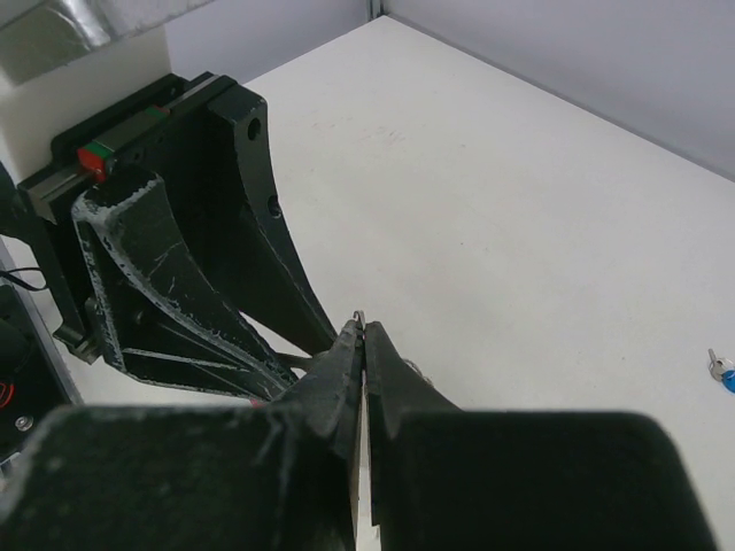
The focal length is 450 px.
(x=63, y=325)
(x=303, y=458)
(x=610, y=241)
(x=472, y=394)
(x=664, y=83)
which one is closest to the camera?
(x=303, y=458)

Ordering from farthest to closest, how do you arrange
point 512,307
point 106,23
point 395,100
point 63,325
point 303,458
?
1. point 395,100
2. point 512,307
3. point 63,325
4. point 106,23
5. point 303,458

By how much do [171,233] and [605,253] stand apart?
47.2 cm

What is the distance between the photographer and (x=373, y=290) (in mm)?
470

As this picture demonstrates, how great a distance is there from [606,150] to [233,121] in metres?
0.568

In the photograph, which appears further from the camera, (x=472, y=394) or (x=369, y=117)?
(x=369, y=117)

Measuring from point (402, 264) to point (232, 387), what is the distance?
0.325 metres

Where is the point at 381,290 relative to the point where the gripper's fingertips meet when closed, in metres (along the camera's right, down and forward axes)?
(0.015, -0.005, 0.320)

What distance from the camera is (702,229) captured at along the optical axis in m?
0.494

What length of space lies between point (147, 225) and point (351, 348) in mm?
66

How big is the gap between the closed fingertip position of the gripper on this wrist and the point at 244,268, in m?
0.065

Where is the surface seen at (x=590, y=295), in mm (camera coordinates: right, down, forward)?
(226, 17, 453)

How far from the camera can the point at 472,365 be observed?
1.367ft

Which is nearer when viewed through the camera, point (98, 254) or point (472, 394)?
point (98, 254)

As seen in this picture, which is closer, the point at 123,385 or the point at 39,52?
the point at 39,52

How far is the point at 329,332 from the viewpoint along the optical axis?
0.198 metres

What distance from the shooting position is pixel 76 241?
13.2cm

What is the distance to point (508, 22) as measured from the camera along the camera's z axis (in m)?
0.665

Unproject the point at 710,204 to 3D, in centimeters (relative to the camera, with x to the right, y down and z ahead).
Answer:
(39.6, -8.6, 51.4)

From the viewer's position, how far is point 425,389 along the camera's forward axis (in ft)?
0.292

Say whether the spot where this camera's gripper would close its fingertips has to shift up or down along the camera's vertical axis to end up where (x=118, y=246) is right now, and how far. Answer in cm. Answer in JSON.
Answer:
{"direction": "up", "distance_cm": 2.6}

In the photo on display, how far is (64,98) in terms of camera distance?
4.38 inches

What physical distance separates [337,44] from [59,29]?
772mm

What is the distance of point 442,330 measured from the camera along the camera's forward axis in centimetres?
44.0

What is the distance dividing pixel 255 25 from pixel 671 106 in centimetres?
62.3

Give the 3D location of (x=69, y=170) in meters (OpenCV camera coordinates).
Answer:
(-0.079, -0.029, 0.117)

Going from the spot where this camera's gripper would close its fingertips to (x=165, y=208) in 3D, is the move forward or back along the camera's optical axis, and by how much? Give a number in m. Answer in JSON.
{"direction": "back", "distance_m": 0.023}
